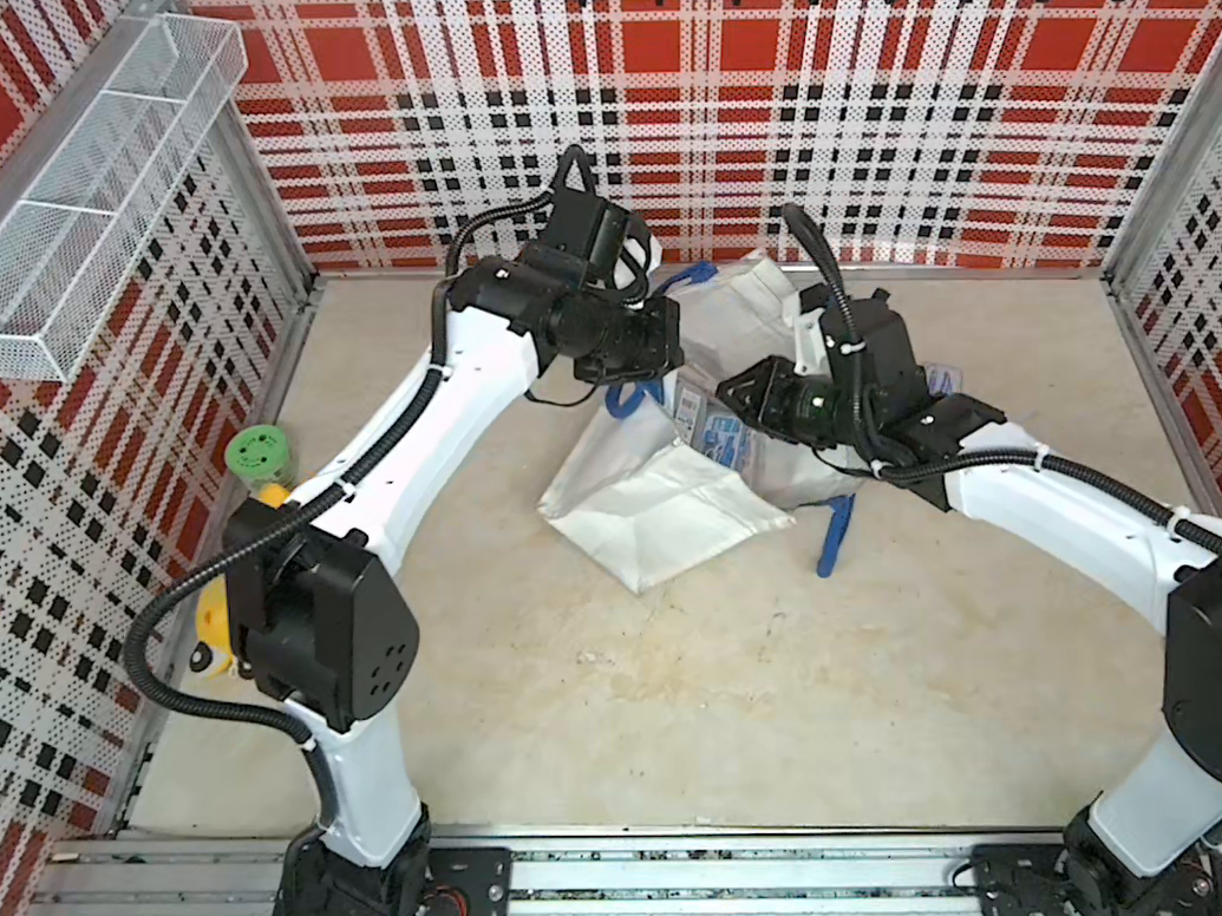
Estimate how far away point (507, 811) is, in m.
0.801
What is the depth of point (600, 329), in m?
0.693
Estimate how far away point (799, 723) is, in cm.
85.1
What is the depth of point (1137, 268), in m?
1.220
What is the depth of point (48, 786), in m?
0.779
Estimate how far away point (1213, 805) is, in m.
0.531
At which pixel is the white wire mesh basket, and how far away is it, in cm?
(26, 306), 69.5 cm
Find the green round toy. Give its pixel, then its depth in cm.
(259, 452), 99.5 cm
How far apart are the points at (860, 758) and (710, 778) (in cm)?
14.6
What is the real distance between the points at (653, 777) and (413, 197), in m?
0.795
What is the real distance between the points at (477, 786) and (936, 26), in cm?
94.2
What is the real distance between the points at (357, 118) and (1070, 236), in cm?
98.1
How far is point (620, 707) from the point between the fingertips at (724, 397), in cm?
32.5
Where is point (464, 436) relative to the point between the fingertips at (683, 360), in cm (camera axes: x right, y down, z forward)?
-14.1, 4.7, -29.2
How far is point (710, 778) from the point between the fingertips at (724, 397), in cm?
36.0
